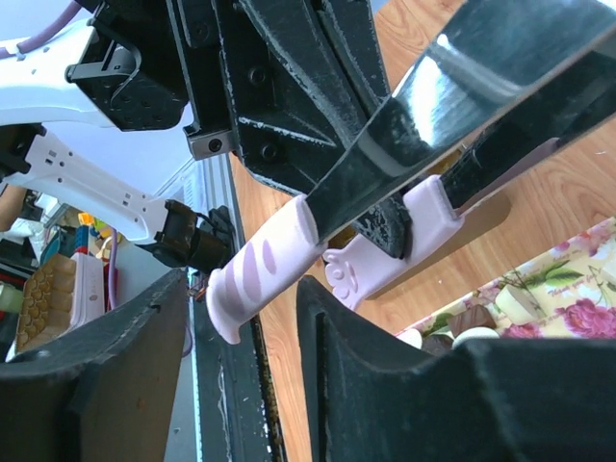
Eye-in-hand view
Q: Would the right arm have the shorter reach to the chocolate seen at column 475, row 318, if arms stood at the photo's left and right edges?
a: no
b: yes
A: b
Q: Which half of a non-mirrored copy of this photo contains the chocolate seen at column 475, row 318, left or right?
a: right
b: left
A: a
